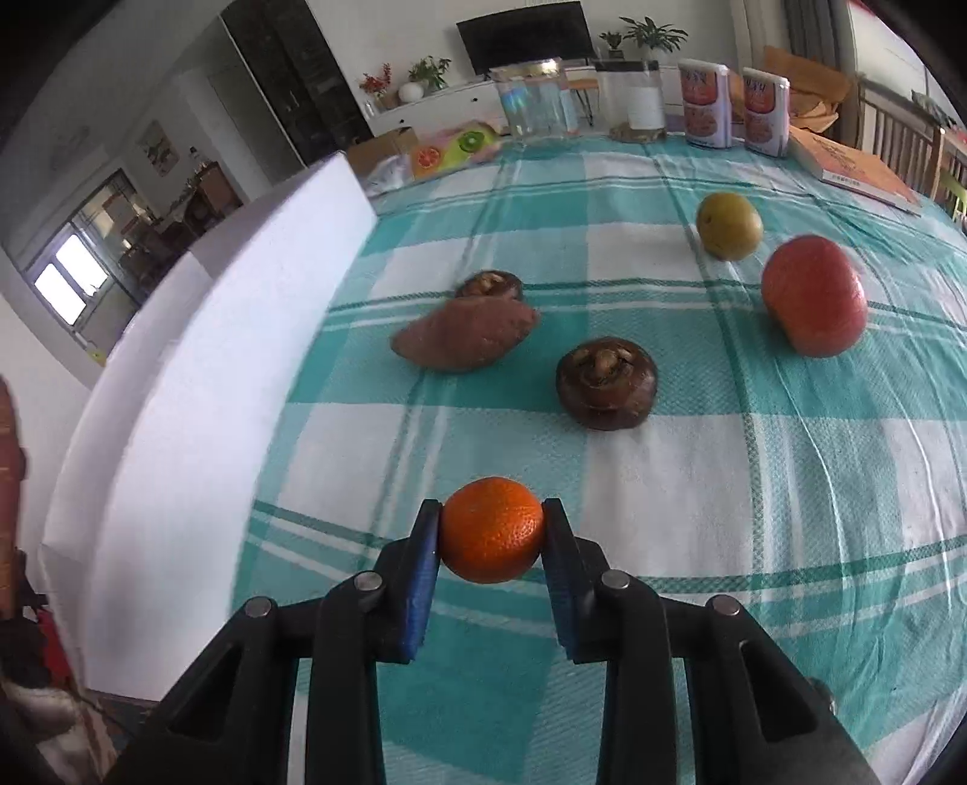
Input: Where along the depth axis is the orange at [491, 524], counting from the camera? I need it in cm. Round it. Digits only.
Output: 11
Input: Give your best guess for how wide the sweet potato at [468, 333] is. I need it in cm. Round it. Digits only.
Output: 4
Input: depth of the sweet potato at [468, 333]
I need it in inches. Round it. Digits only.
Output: 7
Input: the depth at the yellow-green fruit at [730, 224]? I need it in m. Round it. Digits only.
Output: 0.18
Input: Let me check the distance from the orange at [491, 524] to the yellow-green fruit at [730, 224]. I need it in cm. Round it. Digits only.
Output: 23
